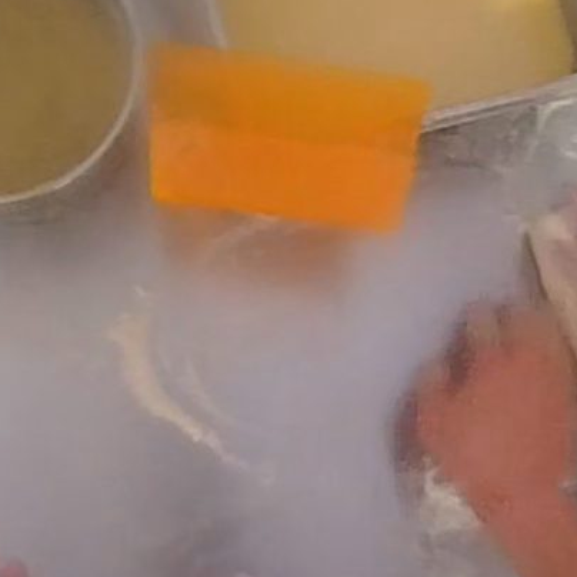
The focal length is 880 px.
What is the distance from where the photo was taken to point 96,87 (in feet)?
2.263

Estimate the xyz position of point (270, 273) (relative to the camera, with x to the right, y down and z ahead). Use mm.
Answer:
(-15, -11, 706)

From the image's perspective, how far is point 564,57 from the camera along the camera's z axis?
75.8 centimetres

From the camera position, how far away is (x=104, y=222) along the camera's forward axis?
2.235 ft

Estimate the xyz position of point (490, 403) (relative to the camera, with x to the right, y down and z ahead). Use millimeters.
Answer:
(138, 79, 602)

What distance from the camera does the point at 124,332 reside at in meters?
0.682

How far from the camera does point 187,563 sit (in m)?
0.662

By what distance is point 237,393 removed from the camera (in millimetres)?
691

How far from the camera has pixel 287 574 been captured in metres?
0.668

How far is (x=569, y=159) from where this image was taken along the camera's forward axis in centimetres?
74.1

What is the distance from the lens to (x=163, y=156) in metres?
0.592

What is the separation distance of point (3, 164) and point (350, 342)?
30.1 centimetres

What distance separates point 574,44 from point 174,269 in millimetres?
376

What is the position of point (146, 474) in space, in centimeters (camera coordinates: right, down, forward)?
(-11.0, 14.5, 67.1)

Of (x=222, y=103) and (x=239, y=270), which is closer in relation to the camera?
(x=222, y=103)

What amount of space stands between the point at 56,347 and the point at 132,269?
0.085m

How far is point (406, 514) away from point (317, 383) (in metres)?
0.126

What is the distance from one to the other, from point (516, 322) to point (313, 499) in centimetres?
20.6

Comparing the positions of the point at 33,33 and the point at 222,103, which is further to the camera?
the point at 33,33

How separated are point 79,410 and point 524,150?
0.415m
